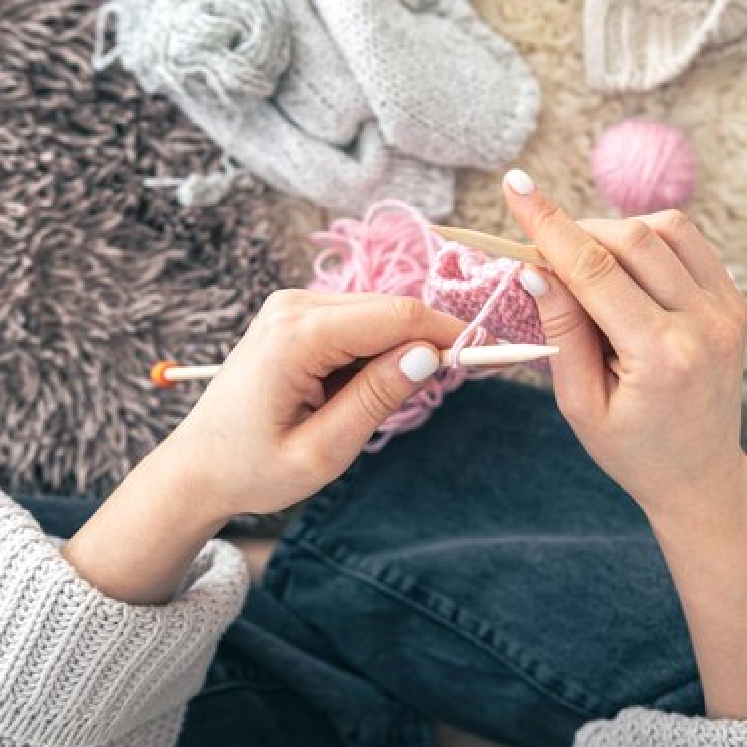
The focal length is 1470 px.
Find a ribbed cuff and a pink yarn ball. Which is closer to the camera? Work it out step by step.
Ribbed cuff: pixel (36, 619), depth ≈ 71.2 cm
Pink yarn ball: pixel (643, 166), depth ≈ 92.7 cm
Depths: 71.2 < 92.7
Closer to the camera: ribbed cuff
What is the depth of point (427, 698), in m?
0.891
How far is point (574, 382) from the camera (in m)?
0.668
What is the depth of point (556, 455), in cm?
92.3
